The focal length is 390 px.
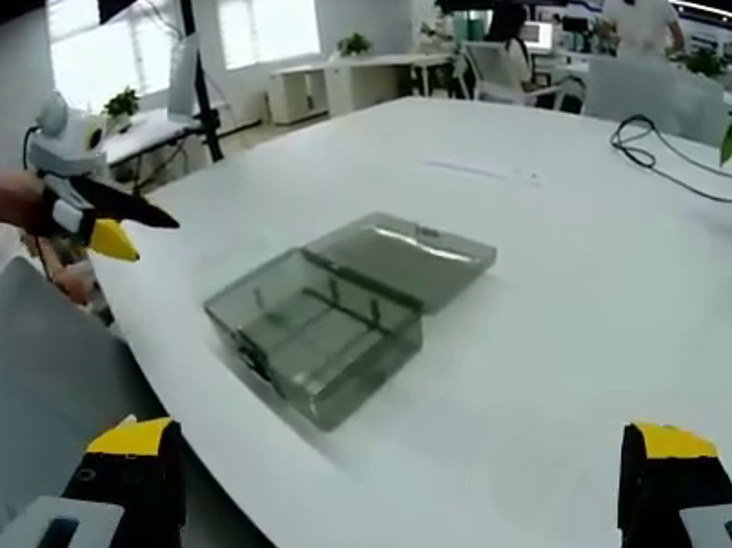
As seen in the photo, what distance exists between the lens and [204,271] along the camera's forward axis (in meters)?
0.463

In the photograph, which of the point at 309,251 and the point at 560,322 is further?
the point at 309,251

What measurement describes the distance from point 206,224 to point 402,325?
0.443m

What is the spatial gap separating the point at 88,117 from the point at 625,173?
2.590 ft

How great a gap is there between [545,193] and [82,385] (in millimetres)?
621

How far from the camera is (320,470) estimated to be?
0.231 meters

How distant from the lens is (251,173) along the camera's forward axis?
775 millimetres

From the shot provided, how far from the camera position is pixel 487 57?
6.233ft

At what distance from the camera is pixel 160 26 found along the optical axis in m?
3.510

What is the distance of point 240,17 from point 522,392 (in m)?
5.481

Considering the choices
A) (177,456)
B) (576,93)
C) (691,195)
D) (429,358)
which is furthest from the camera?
(576,93)

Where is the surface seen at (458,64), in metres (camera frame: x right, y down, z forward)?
(0.978, -2.304, 3.685)

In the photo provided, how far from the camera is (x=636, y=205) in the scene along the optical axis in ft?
1.501

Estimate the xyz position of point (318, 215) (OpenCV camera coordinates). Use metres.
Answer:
(-0.069, -0.085, 0.550)

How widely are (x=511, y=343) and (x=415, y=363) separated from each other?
8.2 centimetres

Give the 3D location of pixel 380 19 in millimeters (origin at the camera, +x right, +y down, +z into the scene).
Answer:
(149, -4216, 5367)

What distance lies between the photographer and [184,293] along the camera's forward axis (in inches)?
16.88

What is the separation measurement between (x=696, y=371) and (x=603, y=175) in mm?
444

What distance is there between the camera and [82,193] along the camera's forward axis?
30.9 cm

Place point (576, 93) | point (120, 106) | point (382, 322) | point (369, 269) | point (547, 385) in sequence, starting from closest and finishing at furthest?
point (547, 385), point (382, 322), point (369, 269), point (576, 93), point (120, 106)

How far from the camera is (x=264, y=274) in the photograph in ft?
1.180

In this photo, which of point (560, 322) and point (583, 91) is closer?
point (560, 322)

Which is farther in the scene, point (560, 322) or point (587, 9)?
point (587, 9)
